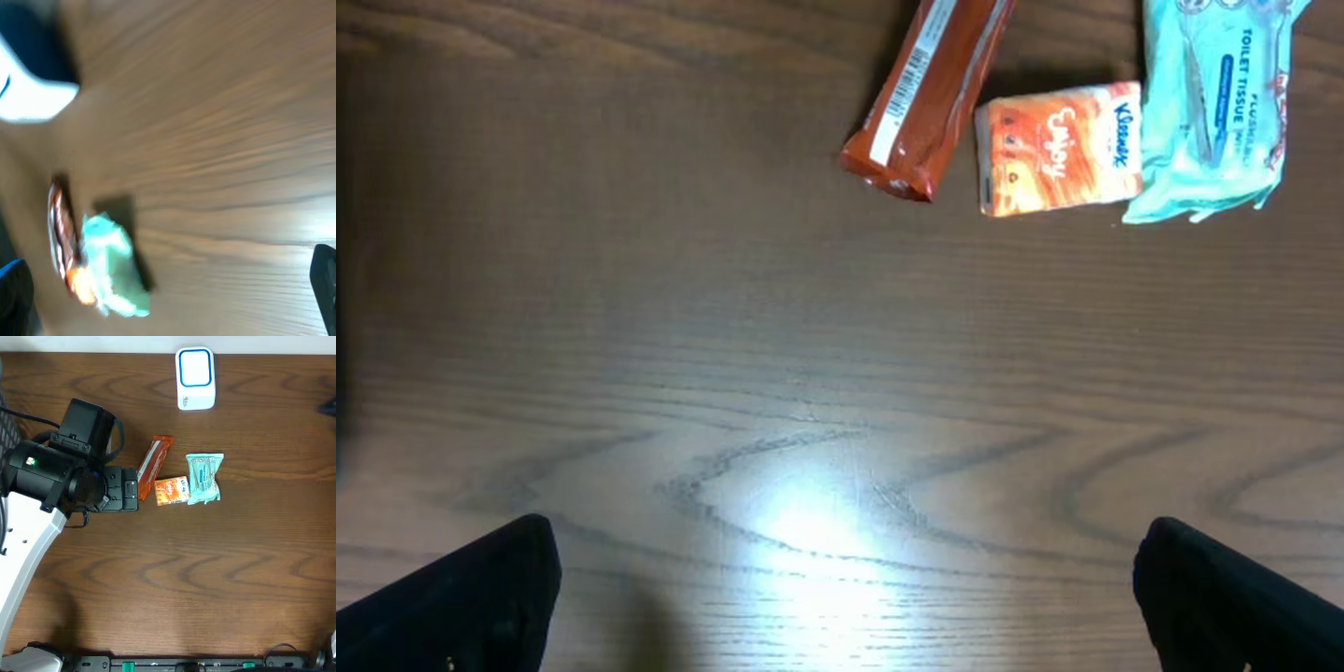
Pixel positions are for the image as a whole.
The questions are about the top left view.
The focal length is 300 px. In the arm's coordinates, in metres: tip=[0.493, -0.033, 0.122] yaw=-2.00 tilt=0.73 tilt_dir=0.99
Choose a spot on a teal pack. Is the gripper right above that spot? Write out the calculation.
Teal pack: at (114, 266)
Going straight down, the gripper lands at: (304, 173)
Offset right in the picture ~ -0.166 m
Offset up in the picture ~ -0.140 m
Picture right, in the arm's axes = (cos(yaw), sin(yaw)) = (cos(-2.00), sin(-2.00)) = (-0.416, -0.909)
Picture up, in the arm's axes = (-sin(yaw), cos(yaw)) = (0.909, -0.416)
Move = offset right * picture right + offset up * picture up = -0.166 * (-0.416, -0.909) + (-0.140) * (0.909, -0.416) = (-0.058, 0.209) m
Goal = tip + move = (0.493, -0.033) + (-0.058, 0.209) = (0.435, 0.176) m
Length of the move = sqrt((-0.058)**2 + 0.209**2) = 0.217 m
Lined up (within 0.02 m)? 0.217 >= 0.02, so no
